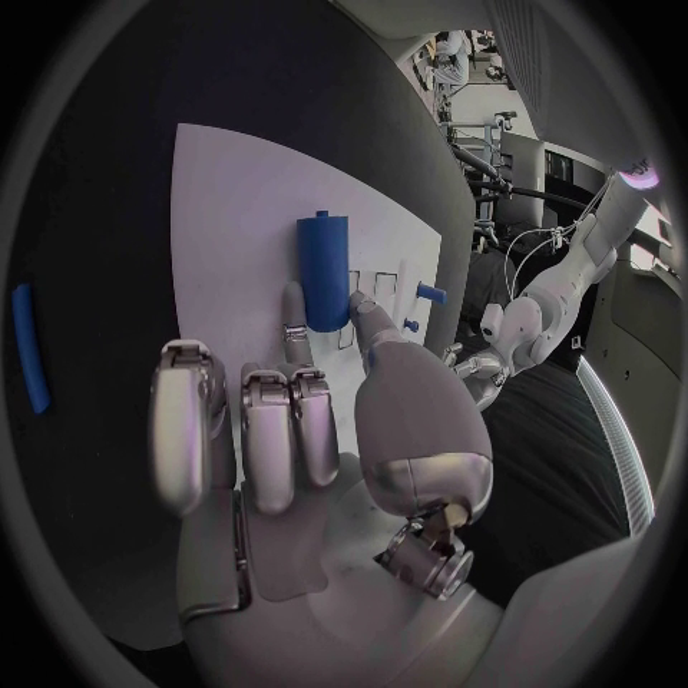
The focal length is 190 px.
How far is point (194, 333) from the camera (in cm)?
9.0
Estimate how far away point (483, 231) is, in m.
1.125
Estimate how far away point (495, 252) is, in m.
1.055
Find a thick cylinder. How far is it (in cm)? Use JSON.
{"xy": [323, 240], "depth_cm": 10.8}
